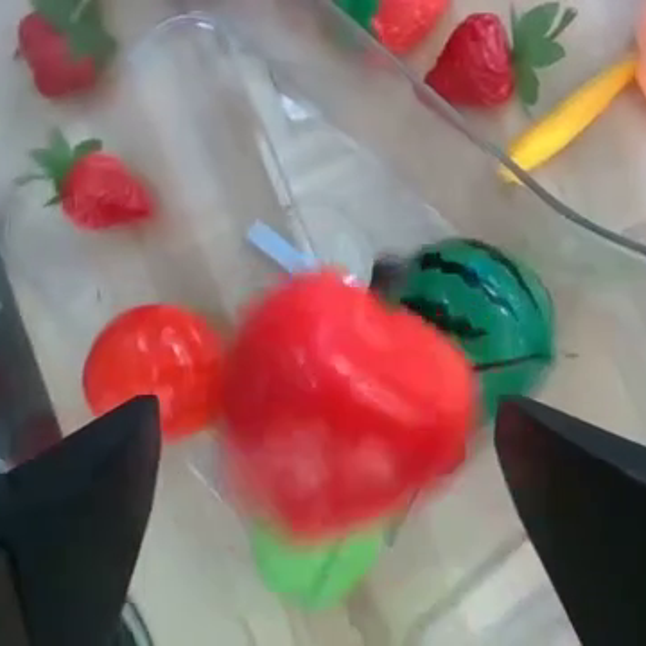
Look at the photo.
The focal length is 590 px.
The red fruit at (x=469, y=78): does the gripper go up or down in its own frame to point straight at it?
up
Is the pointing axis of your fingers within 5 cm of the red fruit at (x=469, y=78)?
no
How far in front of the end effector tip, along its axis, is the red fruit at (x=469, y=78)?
13.3 cm
